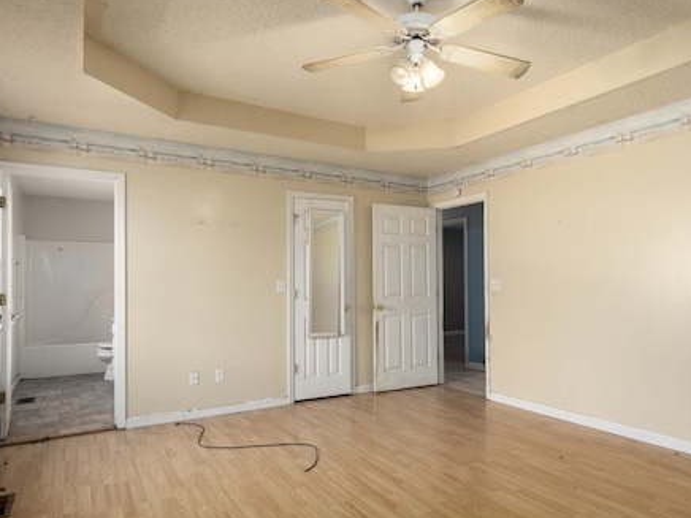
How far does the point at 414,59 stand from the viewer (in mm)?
2633

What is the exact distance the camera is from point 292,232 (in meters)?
4.96

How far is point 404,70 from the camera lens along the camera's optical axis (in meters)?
2.65

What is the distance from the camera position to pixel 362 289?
531 centimetres

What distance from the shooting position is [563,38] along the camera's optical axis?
288 cm

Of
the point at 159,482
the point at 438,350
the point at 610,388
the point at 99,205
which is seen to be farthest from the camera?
the point at 99,205

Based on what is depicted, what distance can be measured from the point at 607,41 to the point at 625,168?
3.69 ft

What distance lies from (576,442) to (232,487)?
94.5 inches

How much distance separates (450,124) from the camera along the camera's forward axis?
443 cm

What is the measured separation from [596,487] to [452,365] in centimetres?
423

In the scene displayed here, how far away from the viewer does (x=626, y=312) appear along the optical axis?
3592 millimetres

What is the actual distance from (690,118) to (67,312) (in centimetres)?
721

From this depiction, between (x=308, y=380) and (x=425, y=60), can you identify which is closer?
(x=425, y=60)

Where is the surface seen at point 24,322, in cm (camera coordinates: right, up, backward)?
(-393, -80, -656)

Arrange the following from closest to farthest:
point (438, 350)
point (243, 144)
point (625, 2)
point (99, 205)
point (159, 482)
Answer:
point (625, 2), point (159, 482), point (243, 144), point (438, 350), point (99, 205)

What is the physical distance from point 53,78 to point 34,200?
4.32 m

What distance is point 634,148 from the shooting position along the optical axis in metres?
3.57

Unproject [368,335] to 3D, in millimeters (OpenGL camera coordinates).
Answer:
(263, -822, -5322)

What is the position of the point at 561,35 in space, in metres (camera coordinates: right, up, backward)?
(1.27, 1.31, -2.85)

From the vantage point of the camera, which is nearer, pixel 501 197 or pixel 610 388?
pixel 610 388

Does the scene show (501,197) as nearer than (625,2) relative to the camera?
No

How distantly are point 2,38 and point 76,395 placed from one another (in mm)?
3914

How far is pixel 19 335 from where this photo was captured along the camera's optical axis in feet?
20.9
